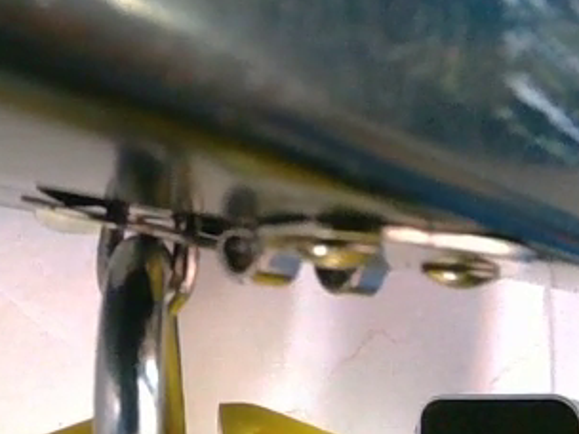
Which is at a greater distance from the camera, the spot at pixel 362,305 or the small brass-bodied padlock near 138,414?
It would be the spot at pixel 362,305.

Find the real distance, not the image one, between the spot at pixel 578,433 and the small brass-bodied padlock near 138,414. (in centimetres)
Roughly 15.6 centimetres.

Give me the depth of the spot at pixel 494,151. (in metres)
It's roughly 0.066 metres from the lens.

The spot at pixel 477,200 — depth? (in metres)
Somewhere near 0.065 metres.

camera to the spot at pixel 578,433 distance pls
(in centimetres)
Maybe 19.3 centimetres.

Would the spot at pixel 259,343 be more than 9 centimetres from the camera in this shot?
yes

